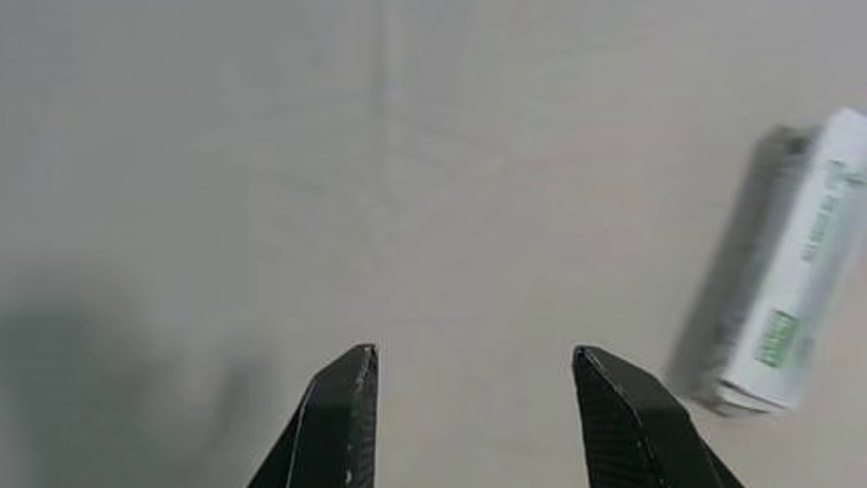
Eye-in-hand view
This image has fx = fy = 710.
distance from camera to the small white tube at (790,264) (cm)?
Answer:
approximately 30.5 cm
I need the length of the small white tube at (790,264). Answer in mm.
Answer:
approximately 148 mm
